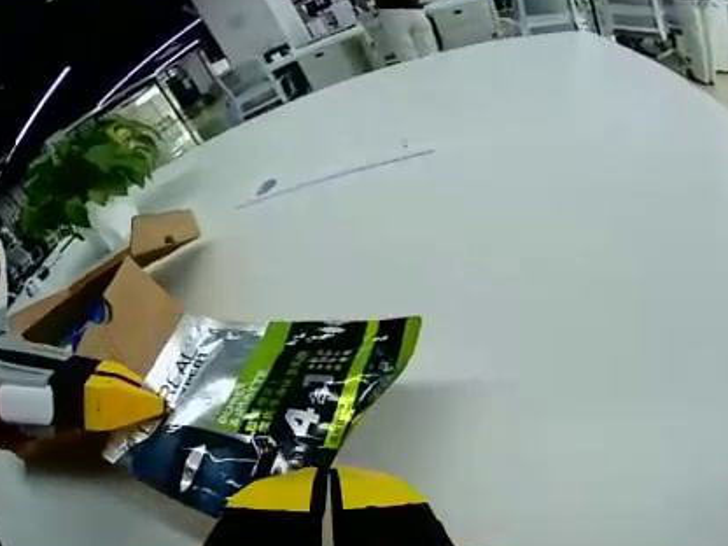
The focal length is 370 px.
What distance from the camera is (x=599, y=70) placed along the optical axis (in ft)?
1.458

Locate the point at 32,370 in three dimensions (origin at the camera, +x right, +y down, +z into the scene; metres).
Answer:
(-0.171, 0.047, 0.129)

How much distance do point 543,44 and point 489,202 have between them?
0.632m

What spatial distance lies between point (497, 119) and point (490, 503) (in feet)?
1.362

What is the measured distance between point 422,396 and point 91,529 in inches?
11.43

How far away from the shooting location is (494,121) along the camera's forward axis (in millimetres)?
411

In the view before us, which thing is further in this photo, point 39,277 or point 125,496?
point 39,277

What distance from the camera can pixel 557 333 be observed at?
19.1 centimetres

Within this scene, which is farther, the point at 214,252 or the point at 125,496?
the point at 214,252

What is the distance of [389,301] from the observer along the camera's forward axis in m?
0.259

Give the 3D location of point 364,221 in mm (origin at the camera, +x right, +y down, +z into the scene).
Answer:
(1, -49, 347)

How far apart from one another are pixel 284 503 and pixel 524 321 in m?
0.175

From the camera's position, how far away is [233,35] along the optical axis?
4413 mm

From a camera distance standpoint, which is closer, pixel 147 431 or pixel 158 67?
pixel 147 431

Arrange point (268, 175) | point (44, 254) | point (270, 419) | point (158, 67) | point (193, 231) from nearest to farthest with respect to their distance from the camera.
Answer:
point (270, 419) < point (193, 231) < point (268, 175) < point (44, 254) < point (158, 67)

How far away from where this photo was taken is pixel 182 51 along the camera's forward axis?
185.04 inches

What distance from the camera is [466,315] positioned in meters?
0.226

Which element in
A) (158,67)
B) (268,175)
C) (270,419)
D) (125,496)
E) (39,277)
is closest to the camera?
(270,419)

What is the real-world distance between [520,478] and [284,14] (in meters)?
5.914

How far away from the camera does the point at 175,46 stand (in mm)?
4647

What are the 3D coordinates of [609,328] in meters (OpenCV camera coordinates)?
(0.143, 0.028, 0.178)

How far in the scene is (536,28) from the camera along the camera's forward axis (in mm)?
1796

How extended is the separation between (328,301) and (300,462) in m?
0.156
